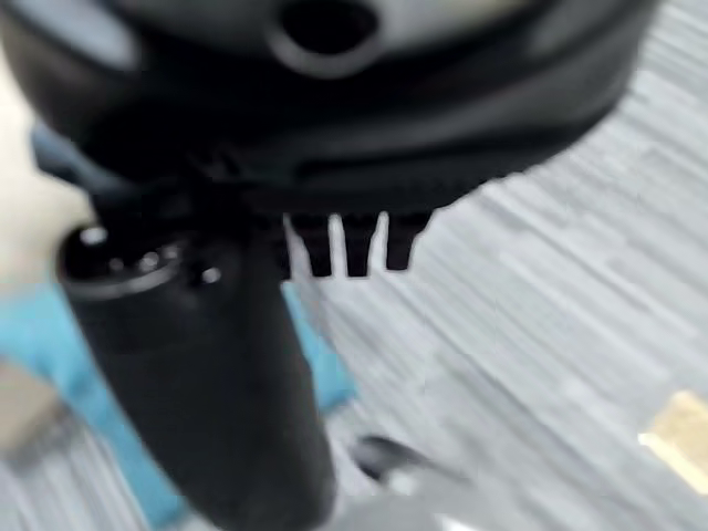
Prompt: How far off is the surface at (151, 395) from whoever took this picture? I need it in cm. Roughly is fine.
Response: The surface at (151, 395) sits about 8 cm away.

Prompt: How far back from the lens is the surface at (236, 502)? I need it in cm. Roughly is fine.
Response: Roughly 11 cm.

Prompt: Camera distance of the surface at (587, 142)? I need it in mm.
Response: Its depth is about 711 mm.

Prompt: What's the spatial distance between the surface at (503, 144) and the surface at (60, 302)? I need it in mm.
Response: roughly 509 mm

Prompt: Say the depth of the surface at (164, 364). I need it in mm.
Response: Around 74 mm.

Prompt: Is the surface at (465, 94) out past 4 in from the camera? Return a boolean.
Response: False

